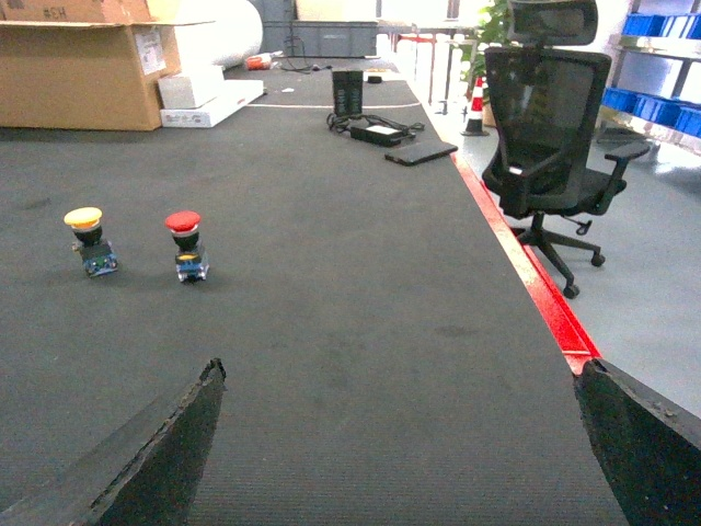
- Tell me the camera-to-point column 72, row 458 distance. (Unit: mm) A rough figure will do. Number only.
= 328
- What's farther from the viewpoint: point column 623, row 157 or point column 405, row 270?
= point column 623, row 157
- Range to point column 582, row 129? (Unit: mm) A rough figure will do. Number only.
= 1619
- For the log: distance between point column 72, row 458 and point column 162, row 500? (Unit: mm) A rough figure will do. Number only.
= 325
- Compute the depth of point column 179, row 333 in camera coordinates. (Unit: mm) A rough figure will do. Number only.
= 450
